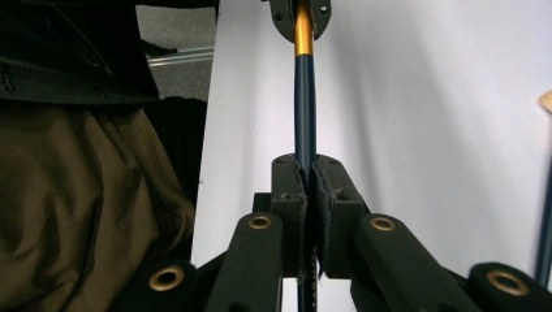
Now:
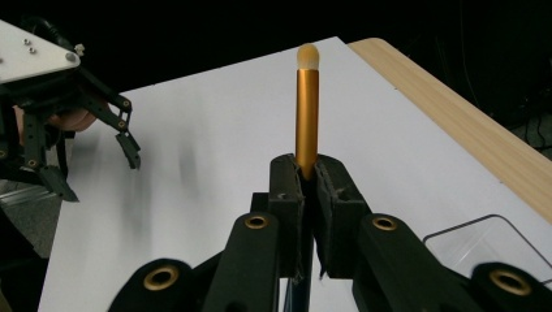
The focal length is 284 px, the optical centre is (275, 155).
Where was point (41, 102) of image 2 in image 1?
out of view
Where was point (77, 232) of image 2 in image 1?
[235, 60]
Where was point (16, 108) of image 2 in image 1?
out of view
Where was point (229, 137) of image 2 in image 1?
out of view
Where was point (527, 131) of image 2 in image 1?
out of view
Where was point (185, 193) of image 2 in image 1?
[371, 40]
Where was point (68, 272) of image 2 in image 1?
[228, 99]
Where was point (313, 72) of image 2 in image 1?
moved
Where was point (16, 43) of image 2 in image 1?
out of view
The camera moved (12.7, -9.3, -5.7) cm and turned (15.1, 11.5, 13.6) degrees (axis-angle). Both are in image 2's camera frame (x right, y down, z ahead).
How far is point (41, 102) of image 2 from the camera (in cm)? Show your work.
In image 1: out of view, so can't triangulate
Depth by eye ~ 25.3 cm
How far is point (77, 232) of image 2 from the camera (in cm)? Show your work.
In image 1: (235, 60)
Lens distortion: small
Corrected for the turn = (235, 60) rotated by (-15.1, -11.5, -13.6) degrees = (165, 154)
Shift in x = 165 - 77 = 88 px
Pixels from centre = 165 - 275 = -110 px
Depth = (focal length * move right - pixels from centre * move ahead) / shift = (284 * 12.7 - (-110) * (-5.7)) / 88 = (3606.8 - 627) / 88 = 2979.8 / 88 = 33.9 cm
